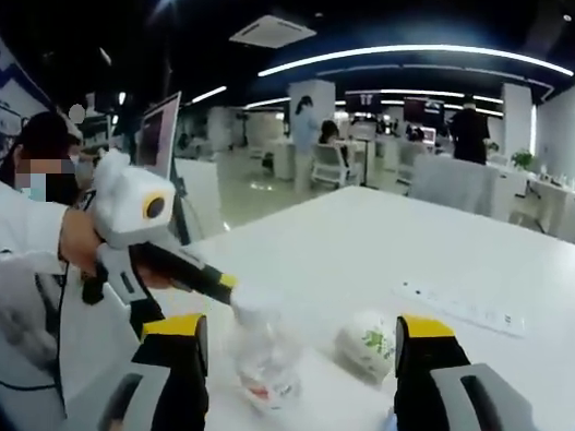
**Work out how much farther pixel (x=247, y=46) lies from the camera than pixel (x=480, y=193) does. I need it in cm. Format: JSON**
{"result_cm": 238}

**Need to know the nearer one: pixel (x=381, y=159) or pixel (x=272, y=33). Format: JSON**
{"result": "pixel (x=272, y=33)"}

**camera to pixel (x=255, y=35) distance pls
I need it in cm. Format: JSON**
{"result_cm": 249}

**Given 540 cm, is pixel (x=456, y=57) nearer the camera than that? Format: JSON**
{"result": true}

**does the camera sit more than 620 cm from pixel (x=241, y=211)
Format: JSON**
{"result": false}

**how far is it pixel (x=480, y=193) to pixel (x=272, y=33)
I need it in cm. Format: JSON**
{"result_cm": 314}

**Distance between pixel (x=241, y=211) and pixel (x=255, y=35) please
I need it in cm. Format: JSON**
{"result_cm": 254}

